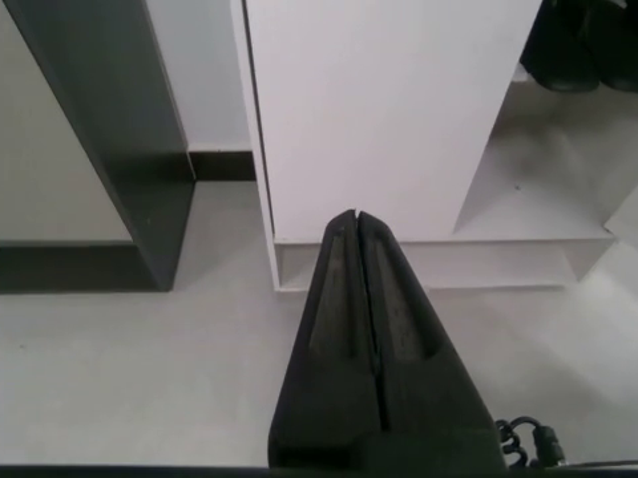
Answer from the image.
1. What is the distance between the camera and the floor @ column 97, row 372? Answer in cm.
Around 60.6 cm.
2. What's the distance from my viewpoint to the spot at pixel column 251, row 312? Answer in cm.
Around 66.6 cm.
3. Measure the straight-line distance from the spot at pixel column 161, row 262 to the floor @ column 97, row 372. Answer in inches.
Around 6.9 in.
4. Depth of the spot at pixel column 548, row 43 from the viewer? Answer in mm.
Around 471 mm.
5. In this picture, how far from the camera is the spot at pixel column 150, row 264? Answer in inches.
Around 24.3 in.
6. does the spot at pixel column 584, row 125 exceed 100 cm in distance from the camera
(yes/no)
No.
